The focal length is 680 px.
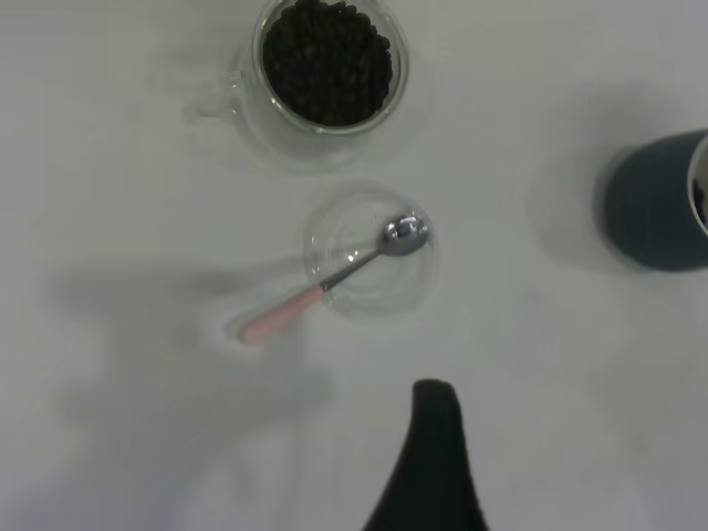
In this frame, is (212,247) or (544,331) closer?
(212,247)

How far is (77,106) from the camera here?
416 mm

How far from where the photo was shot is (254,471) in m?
0.421

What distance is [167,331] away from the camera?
0.416 metres

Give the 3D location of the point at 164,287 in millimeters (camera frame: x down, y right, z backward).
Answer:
(8, -121, -418)

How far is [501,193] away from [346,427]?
195mm

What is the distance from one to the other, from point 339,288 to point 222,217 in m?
0.087

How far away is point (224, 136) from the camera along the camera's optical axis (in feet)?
1.430

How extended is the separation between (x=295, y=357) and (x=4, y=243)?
18.3 cm

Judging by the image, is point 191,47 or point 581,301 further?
point 581,301

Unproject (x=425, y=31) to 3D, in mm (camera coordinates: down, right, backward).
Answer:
(-169, 44, -475)

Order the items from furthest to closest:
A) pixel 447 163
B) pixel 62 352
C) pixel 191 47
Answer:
pixel 447 163 → pixel 191 47 → pixel 62 352

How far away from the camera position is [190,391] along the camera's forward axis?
16.37 inches

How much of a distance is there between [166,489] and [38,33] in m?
0.286

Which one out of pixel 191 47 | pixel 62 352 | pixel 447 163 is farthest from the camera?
pixel 447 163

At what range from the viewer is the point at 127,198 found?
1.370 feet

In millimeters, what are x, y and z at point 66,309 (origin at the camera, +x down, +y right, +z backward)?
(21, -174, -403)

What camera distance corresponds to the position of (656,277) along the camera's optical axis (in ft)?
1.643

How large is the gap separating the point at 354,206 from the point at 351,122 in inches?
3.22

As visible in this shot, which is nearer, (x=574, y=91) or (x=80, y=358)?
(x=80, y=358)

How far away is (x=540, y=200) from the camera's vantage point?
48.5 cm

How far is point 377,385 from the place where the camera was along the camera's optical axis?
17.51 inches

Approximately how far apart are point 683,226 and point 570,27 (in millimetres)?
183
